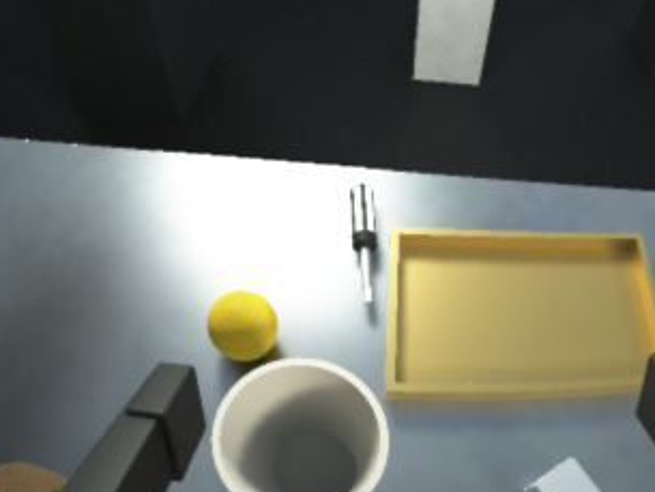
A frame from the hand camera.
### The spot at pixel 200,175 is how far from the camera?
~38.6 cm

### The spot at pixel 563,74 is how far from the camera?
~157.4 cm

### The tray near 518,314 is how far from the camera?
~30.8 cm

### The ball near 243,325 is how far from the camera?
~27.7 cm

### The cup near 299,441 is how far from the camera?
~27.5 cm

